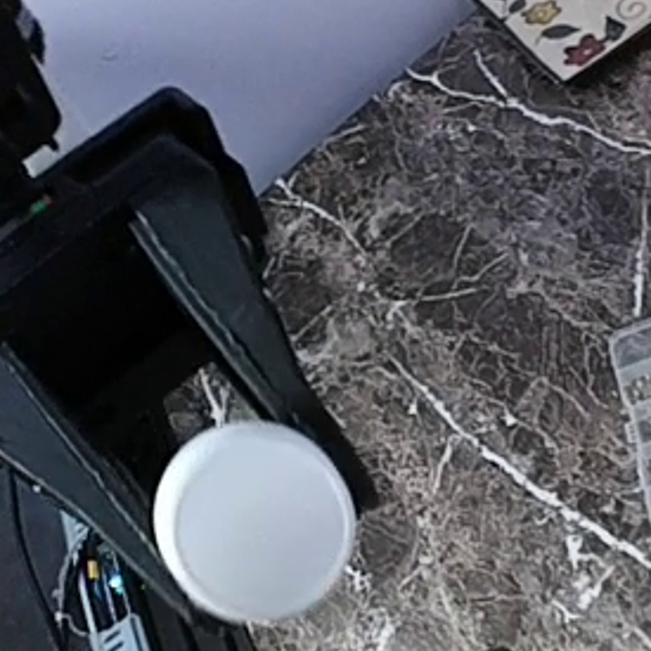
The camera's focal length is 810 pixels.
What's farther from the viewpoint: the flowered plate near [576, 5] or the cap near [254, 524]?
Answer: The flowered plate, by depth.
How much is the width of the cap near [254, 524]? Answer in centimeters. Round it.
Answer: About 3 cm across.
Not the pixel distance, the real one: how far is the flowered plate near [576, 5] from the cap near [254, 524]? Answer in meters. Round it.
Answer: I'd say 0.64 m.
